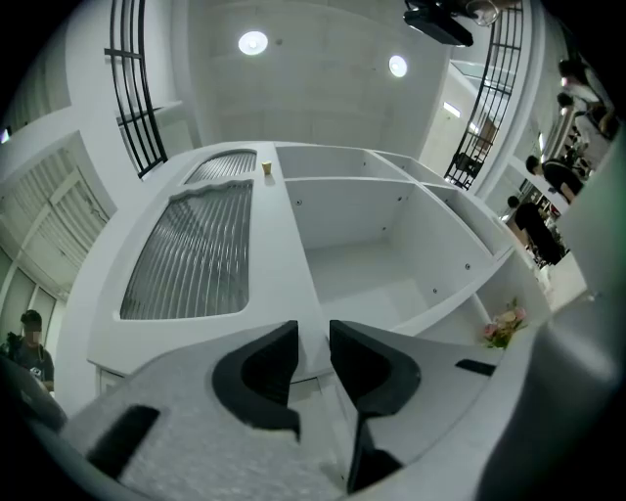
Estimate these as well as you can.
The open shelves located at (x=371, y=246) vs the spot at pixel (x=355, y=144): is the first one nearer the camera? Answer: yes
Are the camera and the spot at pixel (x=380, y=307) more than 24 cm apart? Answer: yes
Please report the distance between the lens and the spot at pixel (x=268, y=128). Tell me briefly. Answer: About 363 cm from the camera.
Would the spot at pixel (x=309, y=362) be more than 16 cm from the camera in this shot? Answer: no
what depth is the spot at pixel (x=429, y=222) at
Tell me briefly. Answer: Estimated at 36 cm.
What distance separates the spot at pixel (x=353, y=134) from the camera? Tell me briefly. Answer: Somewhere near 383 cm.
